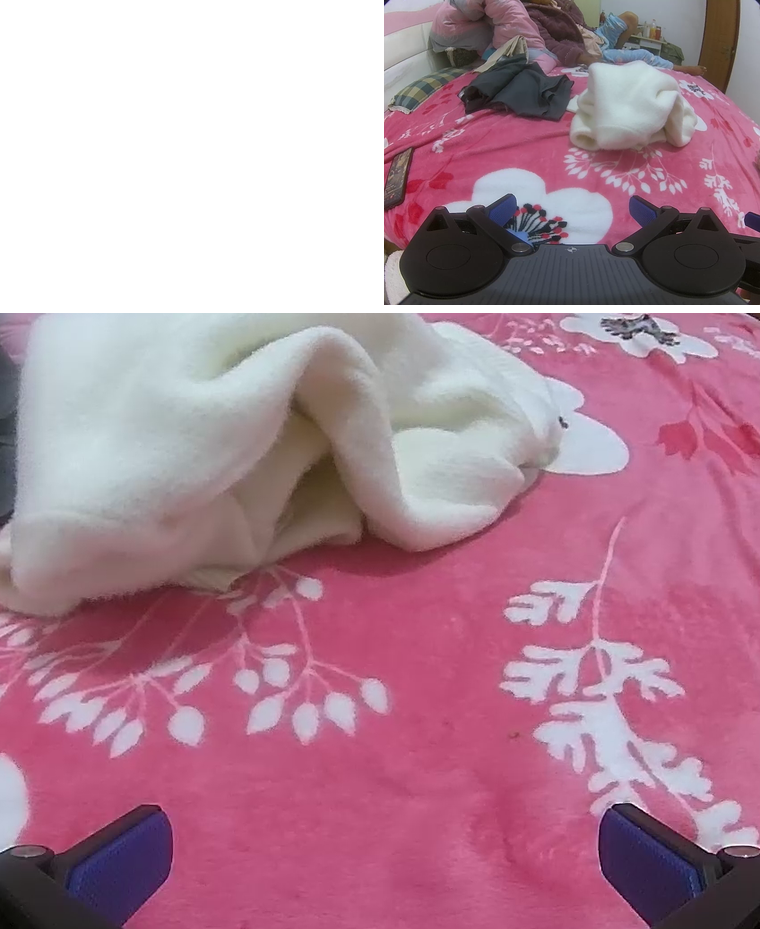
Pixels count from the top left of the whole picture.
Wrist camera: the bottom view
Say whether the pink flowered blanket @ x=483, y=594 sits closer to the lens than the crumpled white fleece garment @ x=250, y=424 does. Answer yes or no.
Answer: no
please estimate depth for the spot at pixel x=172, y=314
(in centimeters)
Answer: about 28.2 cm
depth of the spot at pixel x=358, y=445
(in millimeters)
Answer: about 302 mm
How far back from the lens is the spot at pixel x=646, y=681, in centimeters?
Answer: about 26.3 cm
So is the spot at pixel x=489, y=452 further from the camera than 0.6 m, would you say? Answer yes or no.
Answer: no
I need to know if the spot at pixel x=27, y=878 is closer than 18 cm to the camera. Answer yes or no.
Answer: yes
